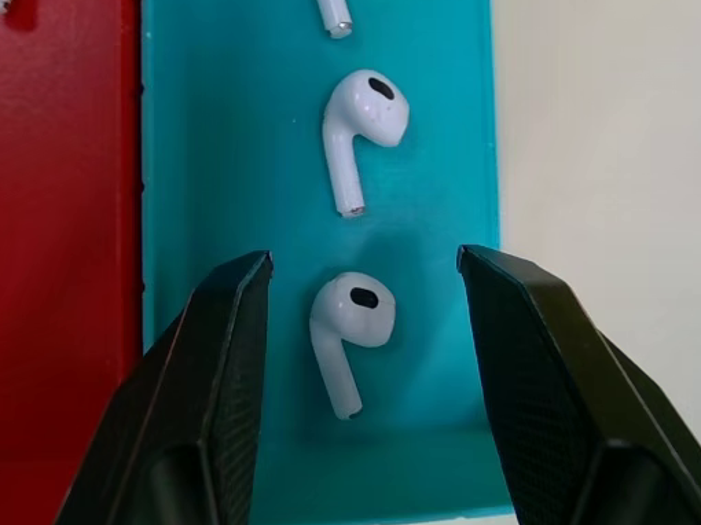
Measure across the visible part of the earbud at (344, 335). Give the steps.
True size ≈ 2.7 cm
Edge pixels: (325, 384), (369, 276)
Size in the image = √((369 - 325)² + (384 - 276)²) = 117 px
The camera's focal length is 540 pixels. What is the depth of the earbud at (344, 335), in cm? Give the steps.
Distance = focal length × true size / size in the image = 540 × 2.7 / 117 = 12.5 cm
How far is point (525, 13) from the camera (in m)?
0.145
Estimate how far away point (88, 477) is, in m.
0.055
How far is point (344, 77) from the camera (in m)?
0.132
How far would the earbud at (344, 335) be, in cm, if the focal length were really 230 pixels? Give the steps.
Distance = focal length × true size / size in the image = 230 × 2.7 / 117 = 5.3 cm
